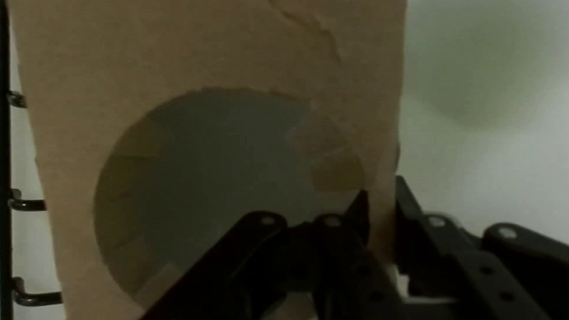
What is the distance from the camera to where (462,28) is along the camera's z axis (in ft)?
1.055

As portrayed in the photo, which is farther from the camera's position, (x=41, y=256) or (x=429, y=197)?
(x=429, y=197)

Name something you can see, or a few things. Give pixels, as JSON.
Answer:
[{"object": "holder", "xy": [203, 36]}]

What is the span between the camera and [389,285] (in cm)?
9.2

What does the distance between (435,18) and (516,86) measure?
8.4cm

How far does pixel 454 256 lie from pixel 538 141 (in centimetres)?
25.2

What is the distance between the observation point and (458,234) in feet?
0.394

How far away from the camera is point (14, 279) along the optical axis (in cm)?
27.8

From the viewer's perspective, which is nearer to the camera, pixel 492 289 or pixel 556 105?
pixel 492 289

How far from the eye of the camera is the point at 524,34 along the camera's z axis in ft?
0.956

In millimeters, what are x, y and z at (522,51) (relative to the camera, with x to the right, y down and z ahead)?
(166, -76, 294)

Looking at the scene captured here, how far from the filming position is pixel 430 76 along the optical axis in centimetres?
34.8

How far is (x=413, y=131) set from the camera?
1.206ft

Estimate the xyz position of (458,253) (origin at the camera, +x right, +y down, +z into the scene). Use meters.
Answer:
(0.043, 0.023, 0.104)

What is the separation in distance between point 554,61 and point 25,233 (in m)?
0.371

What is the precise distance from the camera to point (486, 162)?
0.322 metres

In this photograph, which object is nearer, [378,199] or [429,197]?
[378,199]

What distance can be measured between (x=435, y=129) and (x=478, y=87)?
4.9cm
